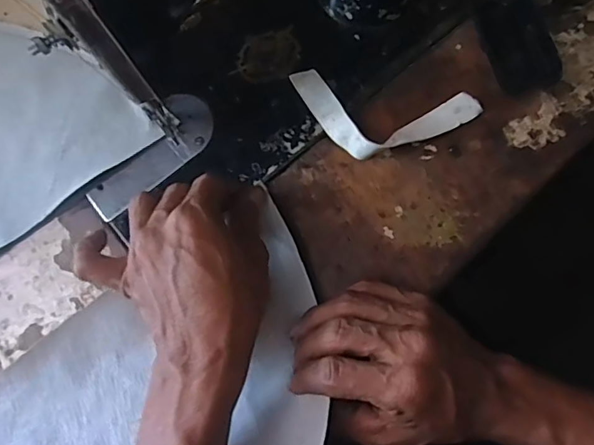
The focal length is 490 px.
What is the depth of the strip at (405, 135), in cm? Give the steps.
Endpoints: (290, 81), (482, 110)
Physical size ≈ 15.9 cm
Size in the image = sqrt((482 - 290)^2 + (110 - 81)^2) = 194 px
Distance = focal length * physical size / size in the image = 490 * 15.9 / 194 = 40.2 cm
